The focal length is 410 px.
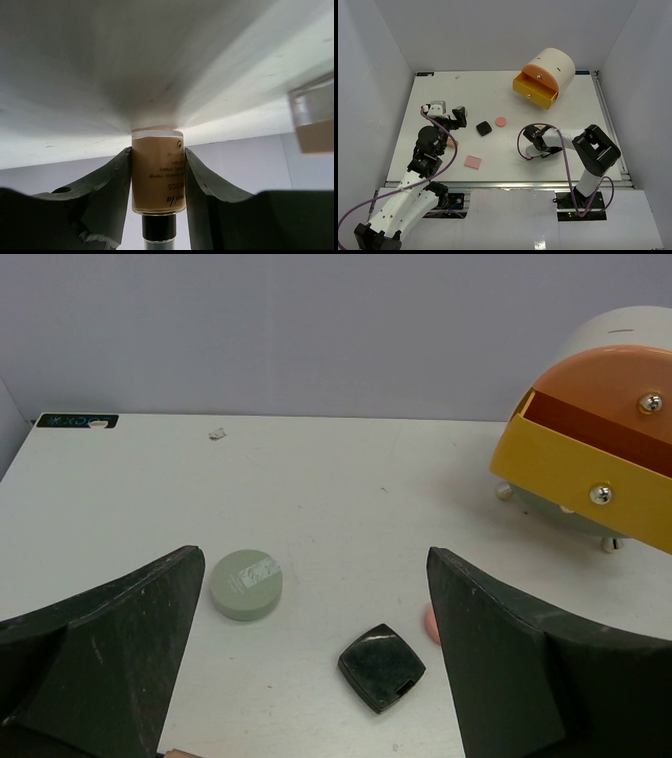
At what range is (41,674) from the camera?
6.8 centimetres

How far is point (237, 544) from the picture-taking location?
0.50m

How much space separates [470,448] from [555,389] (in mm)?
217

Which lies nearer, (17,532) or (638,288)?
(17,532)

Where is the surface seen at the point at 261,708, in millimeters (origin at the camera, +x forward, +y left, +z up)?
(377, 61, -183)

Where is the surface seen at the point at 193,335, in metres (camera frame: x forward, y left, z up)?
(0.566, 0.185, 0.241)

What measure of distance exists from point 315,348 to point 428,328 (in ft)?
0.55

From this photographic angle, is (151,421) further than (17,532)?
Yes

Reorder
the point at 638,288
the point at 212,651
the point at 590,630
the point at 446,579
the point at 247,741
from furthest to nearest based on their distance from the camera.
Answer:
1. the point at 638,288
2. the point at 212,651
3. the point at 247,741
4. the point at 446,579
5. the point at 590,630

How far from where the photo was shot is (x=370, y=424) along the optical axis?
688 millimetres

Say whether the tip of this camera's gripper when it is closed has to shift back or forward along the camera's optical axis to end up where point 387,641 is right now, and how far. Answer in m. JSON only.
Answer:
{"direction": "forward", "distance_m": 0.264}

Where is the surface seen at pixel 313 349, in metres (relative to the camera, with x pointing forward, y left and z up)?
(0.599, 0.020, 0.233)

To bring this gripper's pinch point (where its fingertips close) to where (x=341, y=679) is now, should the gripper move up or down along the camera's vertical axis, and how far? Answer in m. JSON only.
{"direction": "down", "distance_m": 0.150}

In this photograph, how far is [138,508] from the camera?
0.52m

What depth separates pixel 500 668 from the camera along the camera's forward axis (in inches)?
3.43

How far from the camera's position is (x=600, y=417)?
0.45 m

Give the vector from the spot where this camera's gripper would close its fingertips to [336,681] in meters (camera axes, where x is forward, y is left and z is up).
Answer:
(0.252, -0.013, -0.151)

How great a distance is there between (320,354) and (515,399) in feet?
1.14

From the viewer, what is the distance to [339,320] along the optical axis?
22.44 inches

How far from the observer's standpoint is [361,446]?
0.65 metres

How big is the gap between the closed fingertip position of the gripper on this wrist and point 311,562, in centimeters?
34.7

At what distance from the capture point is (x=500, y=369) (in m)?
0.65

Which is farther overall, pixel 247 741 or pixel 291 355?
pixel 291 355

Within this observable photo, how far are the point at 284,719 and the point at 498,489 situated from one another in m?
0.43

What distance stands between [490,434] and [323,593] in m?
0.43

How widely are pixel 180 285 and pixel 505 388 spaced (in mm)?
516

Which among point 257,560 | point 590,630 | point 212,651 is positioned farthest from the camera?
point 257,560
